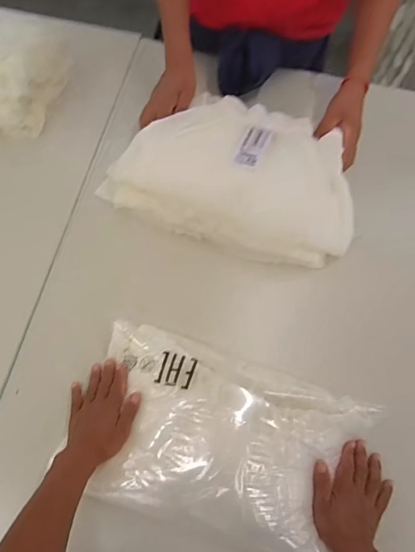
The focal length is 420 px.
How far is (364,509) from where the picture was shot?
56.2 centimetres

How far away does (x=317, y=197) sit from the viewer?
73.9cm

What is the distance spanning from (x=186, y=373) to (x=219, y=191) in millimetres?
327

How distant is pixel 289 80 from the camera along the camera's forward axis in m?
0.991

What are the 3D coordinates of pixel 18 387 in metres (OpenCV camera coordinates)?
(-0.299, 0.177, 0.613)

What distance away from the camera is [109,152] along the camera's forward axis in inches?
33.59

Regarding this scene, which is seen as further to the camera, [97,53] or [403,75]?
[403,75]

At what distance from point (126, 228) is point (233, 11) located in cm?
43.3

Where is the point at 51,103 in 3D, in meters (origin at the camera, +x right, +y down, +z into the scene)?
(-0.320, -0.343, 0.881)

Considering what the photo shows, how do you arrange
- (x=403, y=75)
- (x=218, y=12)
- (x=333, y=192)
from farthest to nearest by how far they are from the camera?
1. (x=403, y=75)
2. (x=218, y=12)
3. (x=333, y=192)

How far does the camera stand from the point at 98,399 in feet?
1.939

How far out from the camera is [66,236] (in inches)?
29.54

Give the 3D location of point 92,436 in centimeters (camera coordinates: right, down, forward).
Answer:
(-15.2, 21.3, 51.4)

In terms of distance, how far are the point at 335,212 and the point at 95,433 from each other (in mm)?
533

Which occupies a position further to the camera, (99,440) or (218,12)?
(218,12)

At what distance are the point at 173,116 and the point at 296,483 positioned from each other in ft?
2.085

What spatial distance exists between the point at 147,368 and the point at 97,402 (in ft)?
0.298

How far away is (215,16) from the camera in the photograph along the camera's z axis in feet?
2.842

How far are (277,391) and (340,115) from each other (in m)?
0.508

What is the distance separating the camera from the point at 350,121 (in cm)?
81.9

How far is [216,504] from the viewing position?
0.511 meters

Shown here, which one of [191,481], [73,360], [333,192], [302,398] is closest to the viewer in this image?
[191,481]

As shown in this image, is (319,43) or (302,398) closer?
(302,398)
